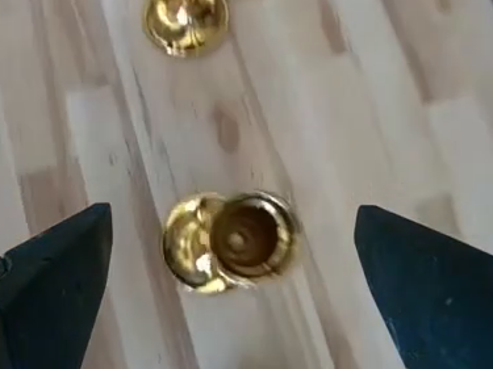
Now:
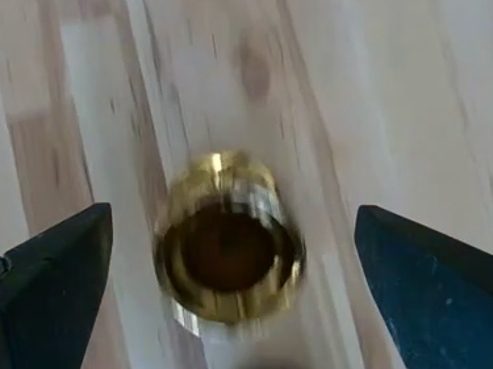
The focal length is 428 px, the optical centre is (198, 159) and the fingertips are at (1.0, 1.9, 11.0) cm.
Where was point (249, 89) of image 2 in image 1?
[223, 143]
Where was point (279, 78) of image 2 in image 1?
[246, 132]
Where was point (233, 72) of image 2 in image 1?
[210, 129]
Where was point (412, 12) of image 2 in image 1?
[343, 80]
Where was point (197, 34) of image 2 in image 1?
[179, 99]
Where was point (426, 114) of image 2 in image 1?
[362, 158]
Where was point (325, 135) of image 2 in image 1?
[287, 178]
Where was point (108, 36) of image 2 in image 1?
[106, 102]
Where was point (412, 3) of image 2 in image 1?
[343, 74]
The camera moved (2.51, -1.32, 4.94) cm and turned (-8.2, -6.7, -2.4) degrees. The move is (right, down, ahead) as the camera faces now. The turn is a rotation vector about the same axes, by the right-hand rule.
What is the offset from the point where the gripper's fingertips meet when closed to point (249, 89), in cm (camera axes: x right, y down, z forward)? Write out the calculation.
Same point in image 1: (223, 143)
Lens distortion: small
Corrected for the turn = (223, 143) rotated by (8.2, 6.7, 2.4) degrees = (277, 82)
Parallax in x = 277 - 249 = 28 px
Pixels from centre = 277 - 198 = 79 px
Depth = (focal length × move right - pixels from centre × move ahead) / parallax = (428 × 2.51 - 79 × 4.94) / 28 = (1074.28 - 390.26) / 28 = 684.02 / 28 = 24.4 cm
Right of the camera = (x - centre x) × depth / focal length = (249 - 198) × 24.4 / 428 = 2.9 cm
Down from the camera = (y - centre y) × depth / focal length = (89 - 159) × 24.4 / 428 = -4.0 cm
Offset = (right, down, depth) - fingertips = (2.9, -4.0, 24.4) - (1.0, 1.9, 11.0) = (1.9, -5.9, 13.4) cm
Would the fingertips close on that exact spot? no
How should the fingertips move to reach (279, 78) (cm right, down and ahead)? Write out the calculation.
Same point in image 1: (246, 132)
Lens distortion: small
Corrected for the turn = (246, 132) rotated by (8.2, 6.7, 2.4) degrees = (302, 71)
Parallax in x = 302 - 279 = 23 px
Pixels from centre = 302 - 198 = 104 px
Depth = (focal length × move right - pixels from centre × move ahead) / parallax = (428 × 2.51 - 104 × 4.94) / 23 = (1074.28 - 513.76) / 23 = 560.52 / 23 = 24.4 cm
Right of the camera = (x - centre x) × depth / focal length = (279 - 198) × 24.4 / 428 = 4.6 cm
Down from the camera = (y - centre y) × depth / focal length = (78 - 159) × 24.4 / 428 = -4.6 cm
Offset = (right, down, depth) - fingertips = (4.6, -4.6, 24.4) - (1.0, 1.9, 11.0) = (3.6, -6.5, 13.4) cm
Would the fingertips close on that exact spot? no
